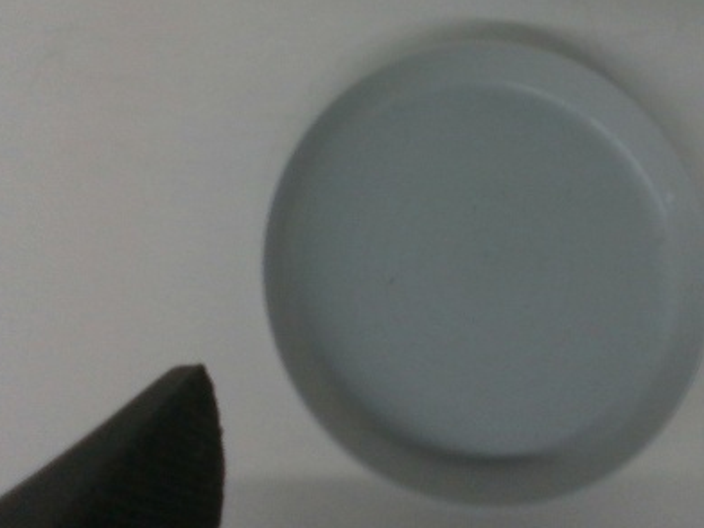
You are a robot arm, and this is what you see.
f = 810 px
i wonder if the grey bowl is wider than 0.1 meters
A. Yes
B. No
A

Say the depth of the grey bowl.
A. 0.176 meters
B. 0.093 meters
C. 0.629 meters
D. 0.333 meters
D

